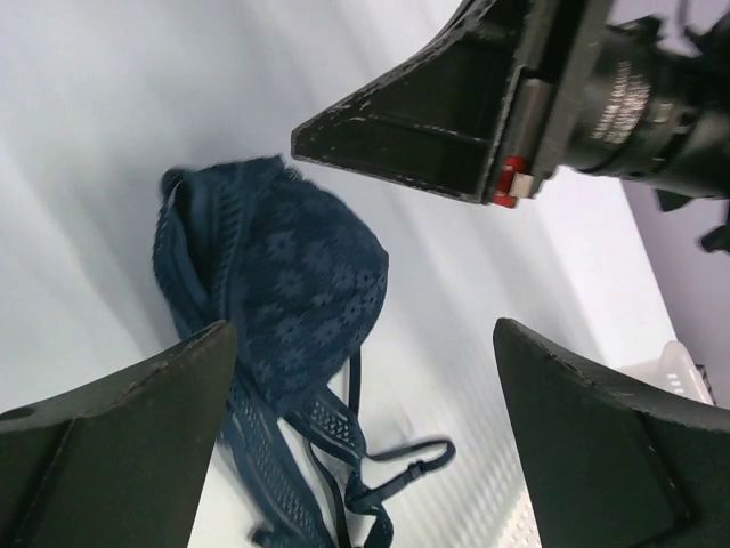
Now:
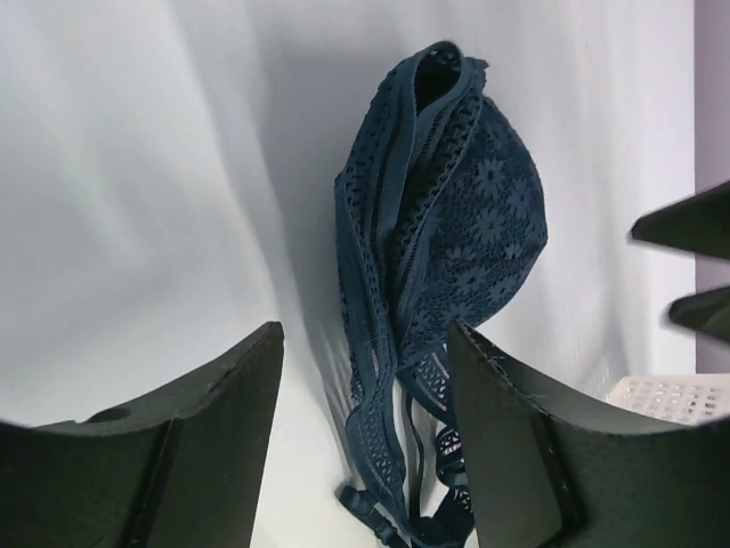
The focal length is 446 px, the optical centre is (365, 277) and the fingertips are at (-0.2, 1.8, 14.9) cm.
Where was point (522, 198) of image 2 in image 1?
[320, 255]
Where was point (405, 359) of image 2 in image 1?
[274, 404]
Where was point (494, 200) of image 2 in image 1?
[289, 262]
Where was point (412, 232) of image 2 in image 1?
[218, 300]
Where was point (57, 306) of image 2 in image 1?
out of view
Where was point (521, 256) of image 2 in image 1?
[334, 301]
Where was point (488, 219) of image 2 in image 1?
[288, 278]
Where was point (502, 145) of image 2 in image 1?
[293, 218]
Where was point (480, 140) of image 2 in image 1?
[268, 218]
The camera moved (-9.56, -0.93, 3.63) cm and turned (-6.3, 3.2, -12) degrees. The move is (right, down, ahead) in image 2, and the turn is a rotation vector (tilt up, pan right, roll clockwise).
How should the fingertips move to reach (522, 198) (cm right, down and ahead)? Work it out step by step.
Match in image 1: (320, 255)
Lens distortion: small
Without the rotation = (320, 255) rotated by (6.3, -3.2, 12) degrees = (305, 194)
Parallax in x = 305 - 522 = -217 px
Pixels from centre = 305 - 365 = -60 px
Depth = (focal length · move right - pixels from centre · move ahead) / parallax = (446 · (-9.56) - (-60) · 3.63) / (-217) = (-4263.76 - (-217.8)) / (-217) = -4045.96 / (-217) = 18.6 cm
Right of the camera = (x - centre x) · depth / focal length = (522 - 365) · 18.6 / 446 = 6.5 cm
Down from the camera = (y - centre y) · depth / focal length = (198 - 277) · 18.6 / 446 = -3.3 cm
From the fingertips = (right, down, depth) - fingertips = (6.5, -3.3, 18.6) - (-0.2, 1.8, 14.9) = (6.7, -5.1, 3.7) cm
Between the fingers? no
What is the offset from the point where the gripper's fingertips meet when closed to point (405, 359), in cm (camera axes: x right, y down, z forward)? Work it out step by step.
Match in image 1: (274, 404)
Lens distortion: small
Without the rotation = (274, 404) rotated by (6.3, -3.2, 12) degrees = (231, 330)
Parallax in x = 231 - 405 = -174 px
Pixels from centre = 231 - 365 = -134 px
Depth = (focal length · move right - pixels from centre · move ahead) / parallax = (446 · (-9.56) - (-134) · 3.63) / (-174) = (-4263.76 - (-486.42)) / (-174) = -3777.34 / (-174) = 21.7 cm
Right of the camera = (x - centre x) · depth / focal length = (405 - 365) · 21.7 / 446 = 1.9 cm
Down from the camera = (y - centre y) · depth / focal length = (359 - 277) · 21.7 / 446 = 4.0 cm
From the fingertips = (right, down, depth) - fingertips = (1.9, 4.0, 21.7) - (-0.2, 1.8, 14.9) = (2.1, 2.2, 6.8) cm
Between the fingers? no
